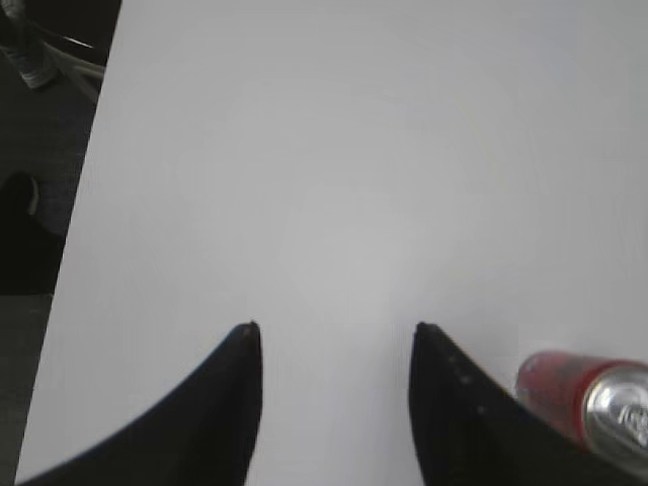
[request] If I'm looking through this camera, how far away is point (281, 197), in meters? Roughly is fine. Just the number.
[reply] 0.43
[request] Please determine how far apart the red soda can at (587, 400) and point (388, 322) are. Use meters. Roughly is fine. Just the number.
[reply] 0.17
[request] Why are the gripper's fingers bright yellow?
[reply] The gripper's fingers are not yellow; they are black.
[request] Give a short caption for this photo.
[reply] Gripper over a white table with a can
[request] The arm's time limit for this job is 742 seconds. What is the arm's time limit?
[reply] The arm's time limit is 742 seconds.
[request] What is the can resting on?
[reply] The can is resting on a white tabletop.
